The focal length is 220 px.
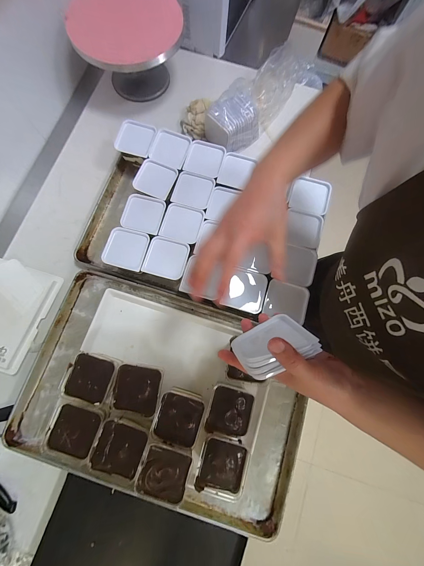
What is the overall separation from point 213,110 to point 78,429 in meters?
0.799

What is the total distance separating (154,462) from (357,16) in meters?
2.403

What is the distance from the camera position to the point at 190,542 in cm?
48.4

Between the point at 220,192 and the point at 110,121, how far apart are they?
1.376ft

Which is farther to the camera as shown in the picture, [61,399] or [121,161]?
[121,161]

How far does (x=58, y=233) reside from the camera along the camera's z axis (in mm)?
596

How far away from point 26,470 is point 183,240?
622mm

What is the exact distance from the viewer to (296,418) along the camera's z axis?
48.8 cm

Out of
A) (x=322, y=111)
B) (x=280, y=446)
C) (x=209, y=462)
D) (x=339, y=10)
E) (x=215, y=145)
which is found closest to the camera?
(x=322, y=111)

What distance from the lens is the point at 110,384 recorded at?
17.15 inches

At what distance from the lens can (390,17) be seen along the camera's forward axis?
54.02 inches

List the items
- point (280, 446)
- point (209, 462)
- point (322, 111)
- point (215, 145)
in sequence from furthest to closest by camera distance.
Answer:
point (215, 145) > point (280, 446) > point (209, 462) > point (322, 111)

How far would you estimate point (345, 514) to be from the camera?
1.536 metres

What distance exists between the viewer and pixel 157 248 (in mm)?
523

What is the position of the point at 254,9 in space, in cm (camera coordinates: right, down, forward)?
(21.0, -134.6, 108.8)

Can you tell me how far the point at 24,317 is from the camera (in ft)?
1.733

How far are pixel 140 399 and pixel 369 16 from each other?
234.9 cm

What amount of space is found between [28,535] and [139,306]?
517 mm

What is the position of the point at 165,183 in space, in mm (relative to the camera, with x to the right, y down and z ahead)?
(-120, -255, 566)

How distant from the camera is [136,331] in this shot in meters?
0.530

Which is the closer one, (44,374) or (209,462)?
(209,462)

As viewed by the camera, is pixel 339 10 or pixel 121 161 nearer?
pixel 121 161

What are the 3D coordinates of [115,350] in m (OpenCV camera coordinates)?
(-0.223, 0.157, 0.513)
